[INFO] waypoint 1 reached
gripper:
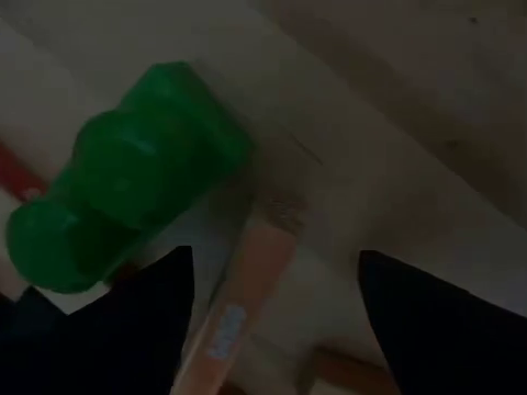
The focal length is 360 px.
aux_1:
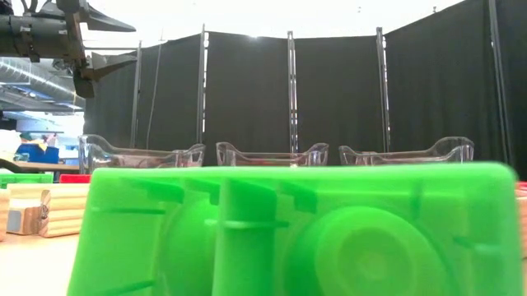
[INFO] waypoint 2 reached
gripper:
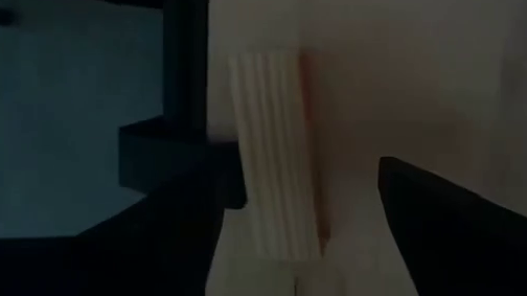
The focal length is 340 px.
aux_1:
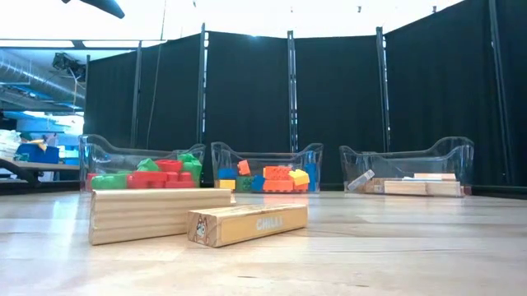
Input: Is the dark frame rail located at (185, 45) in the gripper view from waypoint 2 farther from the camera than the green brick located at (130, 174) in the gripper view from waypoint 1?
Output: Yes
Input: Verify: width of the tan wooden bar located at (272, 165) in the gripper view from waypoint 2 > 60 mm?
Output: No
